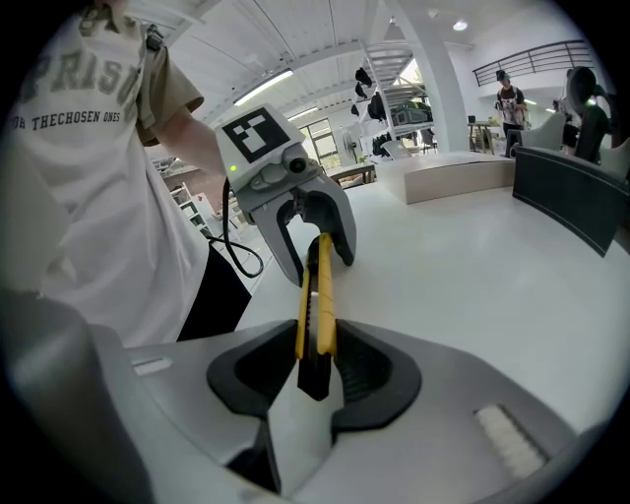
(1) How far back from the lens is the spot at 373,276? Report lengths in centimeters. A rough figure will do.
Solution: 15 centimeters
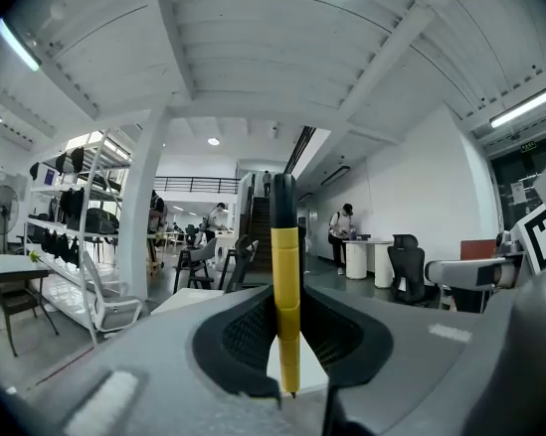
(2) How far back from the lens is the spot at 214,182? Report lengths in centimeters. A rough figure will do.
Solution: 526 centimeters
